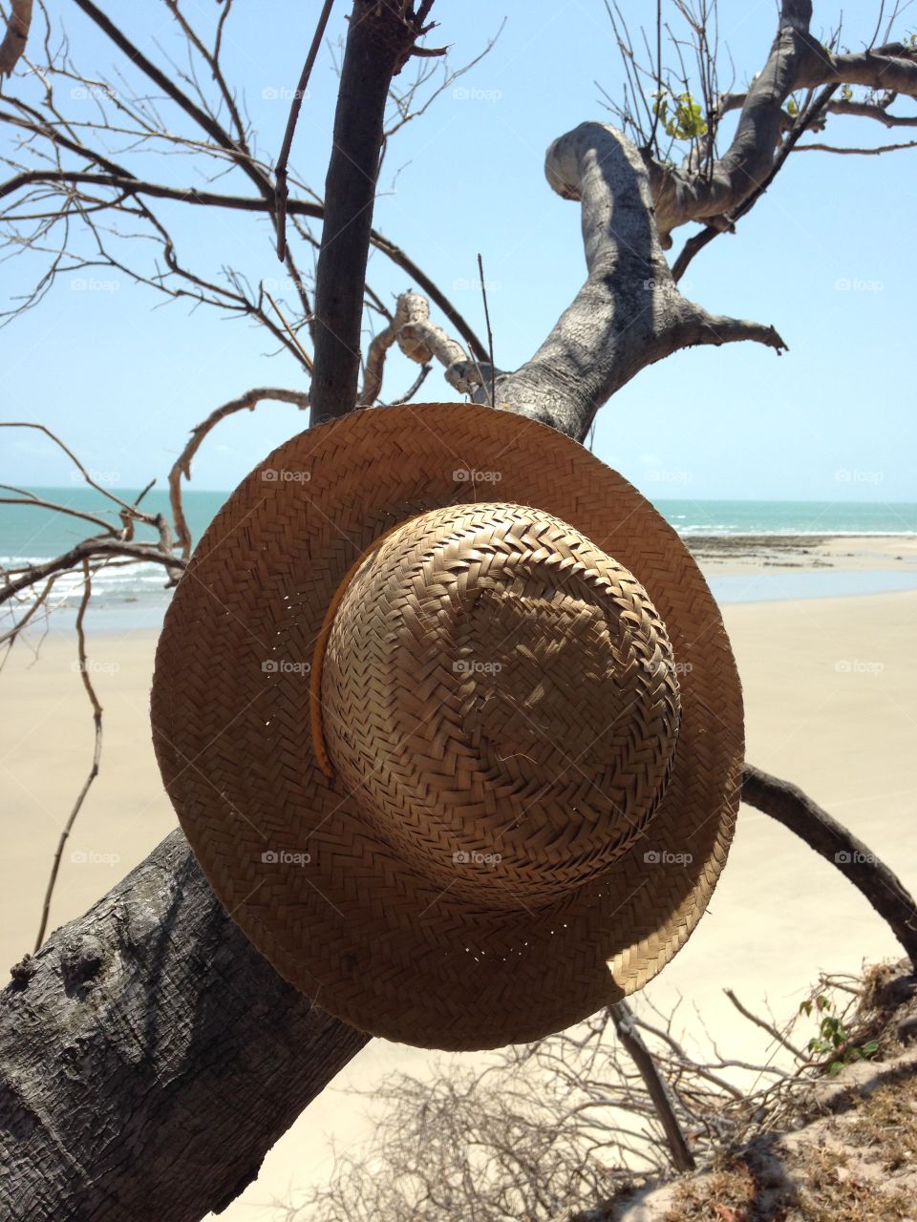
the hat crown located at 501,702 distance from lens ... 62.6 cm
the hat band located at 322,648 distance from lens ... 68.5 cm
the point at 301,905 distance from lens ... 66.7 cm
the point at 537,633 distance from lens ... 63.8 cm
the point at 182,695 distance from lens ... 69.0 cm
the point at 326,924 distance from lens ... 66.8 cm
